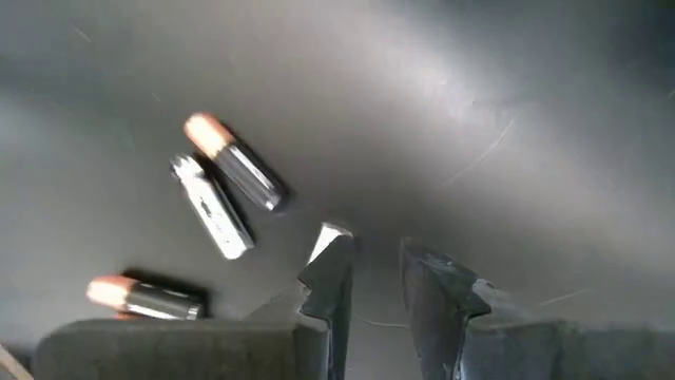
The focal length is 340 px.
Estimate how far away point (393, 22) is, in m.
0.147
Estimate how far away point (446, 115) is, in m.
0.146
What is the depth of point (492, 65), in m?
0.142
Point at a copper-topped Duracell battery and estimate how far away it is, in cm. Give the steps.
Position in the image: (214, 140)
Endpoints: (190, 117), (277, 204)
Apparent size = √((277 - 190)² + (204 - 117)²) = 123 px
Physical size ≈ 5.5 cm
Distance = focal length × physical size / apparent size = 340 × 5.5 / 123 = 15.2 cm
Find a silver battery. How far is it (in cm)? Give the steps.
Position in the image: (207, 196)
Endpoints: (181, 154), (241, 254)
Apparent size = √((241 - 181)² + (254 - 154)²) = 117 px
Physical size ≈ 5.2 cm
Distance = focal length × physical size / apparent size = 340 × 5.2 / 117 = 15.1 cm
